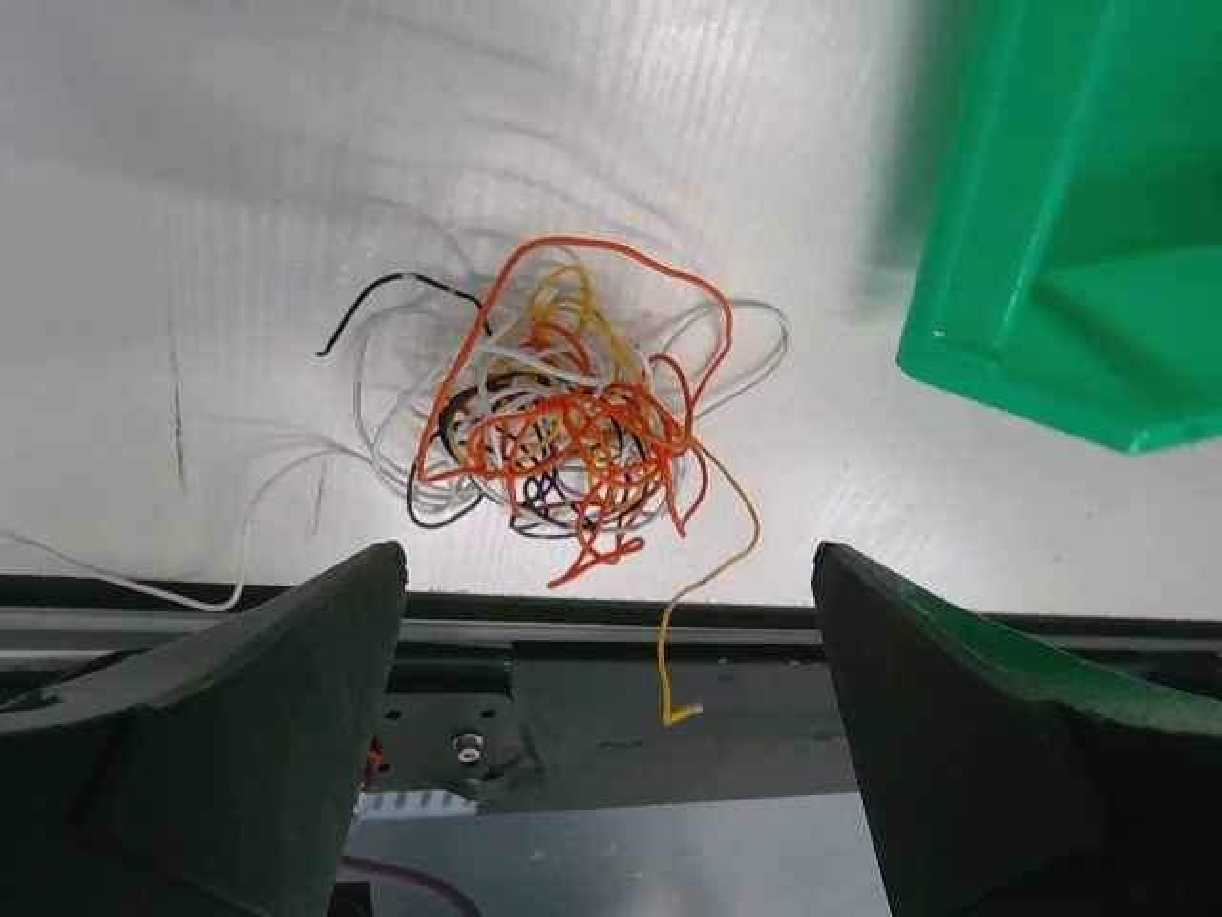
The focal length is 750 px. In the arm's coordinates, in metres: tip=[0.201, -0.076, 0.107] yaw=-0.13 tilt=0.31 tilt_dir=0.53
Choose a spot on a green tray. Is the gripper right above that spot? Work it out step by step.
Green tray: at (1066, 310)
Where the gripper would land: (542, 357)
Gap right in the picture ≈ 0.163 m
Gap up in the picture ≈ -0.002 m
Picture right, in the arm's axes = (cos(yaw), sin(yaw)) = (cos(-0.13), sin(-0.13)) = (0.992, -0.130)
Picture up, in the arm's axes = (-sin(yaw), cos(yaw)) = (0.130, 0.992)
Move = gap right × picture right + gap up × picture up = 0.163 × (0.992, -0.130) + (-0.002) × (0.130, 0.992) = (0.161, -0.023) m
Target = tip + move = (0.201, -0.076) + (0.161, -0.023) = (0.362, -0.099) m
Distance to move = √(0.161² + (-0.023)²) = 0.163 m
Lined up (within 0.02 m)? 0.163 ≥ 0.02, so no
